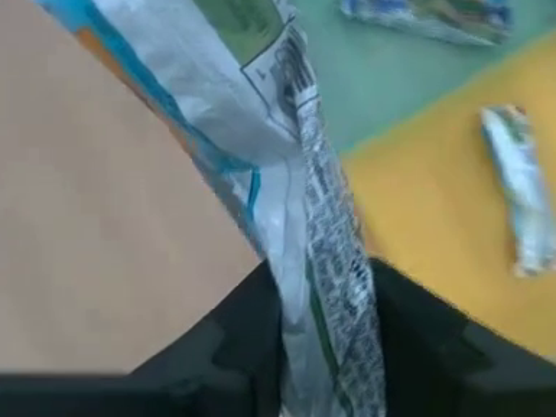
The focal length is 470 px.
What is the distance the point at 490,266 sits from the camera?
372 millimetres

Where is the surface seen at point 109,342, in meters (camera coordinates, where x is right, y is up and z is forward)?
(-0.137, -0.109, 0.381)

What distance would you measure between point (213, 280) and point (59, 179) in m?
0.154

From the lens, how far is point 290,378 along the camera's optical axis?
0.278ft

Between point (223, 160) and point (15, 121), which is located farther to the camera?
point (15, 121)

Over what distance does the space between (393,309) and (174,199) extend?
0.322 m

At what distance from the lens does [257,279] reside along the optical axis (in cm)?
8.6

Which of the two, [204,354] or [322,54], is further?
[322,54]

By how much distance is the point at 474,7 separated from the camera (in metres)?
0.362

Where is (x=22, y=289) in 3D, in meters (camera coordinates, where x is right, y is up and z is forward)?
(-0.211, -0.066, 0.386)

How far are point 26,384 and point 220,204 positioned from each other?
350 mm

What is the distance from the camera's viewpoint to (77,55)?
0.395m

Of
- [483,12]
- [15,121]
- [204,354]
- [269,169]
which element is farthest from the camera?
[15,121]

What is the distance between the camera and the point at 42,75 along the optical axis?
39.5cm

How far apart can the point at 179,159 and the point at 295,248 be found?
322mm

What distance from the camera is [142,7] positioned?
0.221 ft

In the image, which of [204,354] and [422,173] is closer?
[204,354]

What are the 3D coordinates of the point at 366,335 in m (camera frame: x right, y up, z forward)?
(0.015, -0.022, 0.082)

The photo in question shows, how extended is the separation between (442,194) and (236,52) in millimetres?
335

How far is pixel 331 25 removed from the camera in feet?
1.275

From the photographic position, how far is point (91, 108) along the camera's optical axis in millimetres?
392

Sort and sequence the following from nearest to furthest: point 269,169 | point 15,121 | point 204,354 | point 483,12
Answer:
point 204,354
point 269,169
point 483,12
point 15,121

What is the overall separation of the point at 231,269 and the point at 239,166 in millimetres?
303
